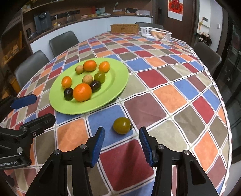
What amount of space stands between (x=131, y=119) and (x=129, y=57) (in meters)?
0.254

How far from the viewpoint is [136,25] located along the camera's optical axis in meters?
0.596

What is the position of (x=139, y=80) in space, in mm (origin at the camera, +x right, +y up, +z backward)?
(47, 61, -233)

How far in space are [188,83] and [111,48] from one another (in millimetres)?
363

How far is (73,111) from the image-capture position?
0.515 feet

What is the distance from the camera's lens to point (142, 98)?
195mm

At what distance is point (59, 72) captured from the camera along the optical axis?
11.71 inches

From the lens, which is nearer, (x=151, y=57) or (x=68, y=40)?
(x=151, y=57)

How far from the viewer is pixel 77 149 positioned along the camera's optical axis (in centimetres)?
7.0

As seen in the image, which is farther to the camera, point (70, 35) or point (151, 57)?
point (70, 35)

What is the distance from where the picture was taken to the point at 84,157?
65 mm

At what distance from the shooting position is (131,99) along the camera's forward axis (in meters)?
0.195

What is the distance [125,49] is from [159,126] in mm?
368

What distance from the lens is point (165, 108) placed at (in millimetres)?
178

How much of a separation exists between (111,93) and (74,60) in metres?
0.308

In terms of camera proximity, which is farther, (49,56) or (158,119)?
(49,56)

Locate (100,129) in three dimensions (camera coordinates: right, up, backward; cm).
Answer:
(-2.7, -3.2, -11.2)
